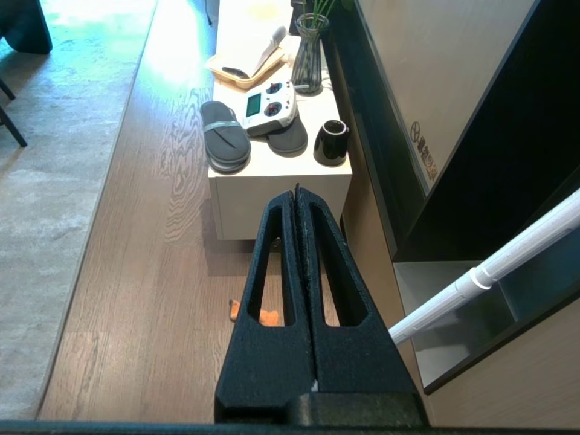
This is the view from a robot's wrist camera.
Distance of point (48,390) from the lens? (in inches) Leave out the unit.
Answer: 40.2
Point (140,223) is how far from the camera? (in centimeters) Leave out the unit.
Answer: 137.3
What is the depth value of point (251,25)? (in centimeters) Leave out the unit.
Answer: 147.6
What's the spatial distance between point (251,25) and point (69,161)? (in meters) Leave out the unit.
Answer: 0.909
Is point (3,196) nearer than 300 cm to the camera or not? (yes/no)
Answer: yes
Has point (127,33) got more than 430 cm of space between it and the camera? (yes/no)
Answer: no
